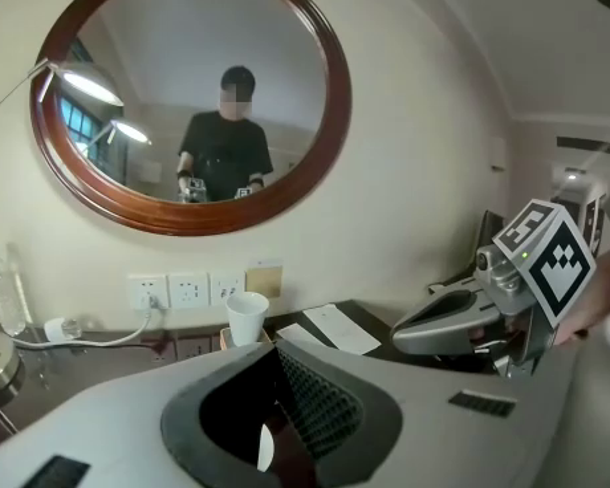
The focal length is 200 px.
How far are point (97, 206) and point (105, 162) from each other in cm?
9.1

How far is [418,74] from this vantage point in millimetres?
680

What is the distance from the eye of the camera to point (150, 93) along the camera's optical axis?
27.0 cm

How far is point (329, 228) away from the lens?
23.53 inches

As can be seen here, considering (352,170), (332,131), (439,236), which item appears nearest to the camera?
(332,131)

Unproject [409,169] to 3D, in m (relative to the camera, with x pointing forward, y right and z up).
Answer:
(0.746, 0.423, 0.295)

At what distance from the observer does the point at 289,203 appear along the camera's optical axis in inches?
19.04

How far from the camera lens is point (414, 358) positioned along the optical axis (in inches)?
17.39

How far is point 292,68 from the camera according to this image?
0.410 m

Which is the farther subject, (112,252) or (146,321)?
(146,321)

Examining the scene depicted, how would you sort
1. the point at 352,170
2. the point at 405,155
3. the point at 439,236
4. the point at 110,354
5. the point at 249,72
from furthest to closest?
1. the point at 439,236
2. the point at 405,155
3. the point at 352,170
4. the point at 249,72
5. the point at 110,354

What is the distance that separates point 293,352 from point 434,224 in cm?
110.5

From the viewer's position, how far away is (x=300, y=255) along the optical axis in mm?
565

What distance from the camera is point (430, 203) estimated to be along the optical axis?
2.932ft

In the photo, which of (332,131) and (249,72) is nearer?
(249,72)

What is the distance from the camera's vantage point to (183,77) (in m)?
0.293

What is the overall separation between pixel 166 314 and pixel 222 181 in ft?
1.154

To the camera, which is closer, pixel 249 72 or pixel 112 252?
pixel 112 252

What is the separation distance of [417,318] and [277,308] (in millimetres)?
434

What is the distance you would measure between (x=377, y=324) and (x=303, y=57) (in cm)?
78.2

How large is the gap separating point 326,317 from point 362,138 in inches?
22.17

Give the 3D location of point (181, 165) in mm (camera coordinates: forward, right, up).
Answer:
(343, -250, 164)

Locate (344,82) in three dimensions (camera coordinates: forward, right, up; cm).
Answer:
(49.3, 12.9, 46.9)
